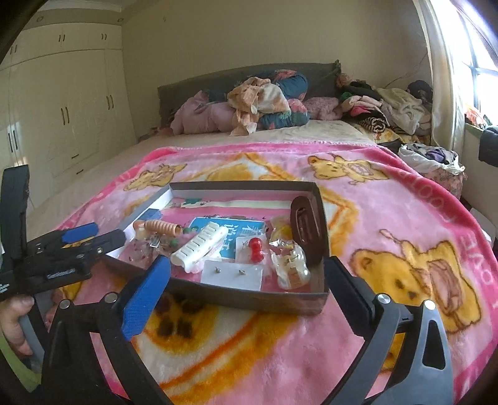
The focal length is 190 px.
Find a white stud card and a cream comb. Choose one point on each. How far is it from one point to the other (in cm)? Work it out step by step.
White stud card: pixel (232, 274), depth ~ 18.6 cm
Cream comb: pixel (199, 246), depth ~ 20.4 cm
Gap across the image ~ 4.5 cm
Depth gap = 20.4 - 18.6 = 1.8 cm
Distance = sqrt(gap across the image**2 + depth gap**2) = sqrt(4.5**2 + 1.8**2) = 4.8 cm
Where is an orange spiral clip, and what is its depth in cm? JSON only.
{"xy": [161, 227], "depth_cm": 24.5}
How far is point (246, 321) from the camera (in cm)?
16.0
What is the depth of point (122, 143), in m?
2.303
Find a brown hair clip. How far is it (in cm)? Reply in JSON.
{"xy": [307, 227], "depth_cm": 21.8}
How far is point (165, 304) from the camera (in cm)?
17.9
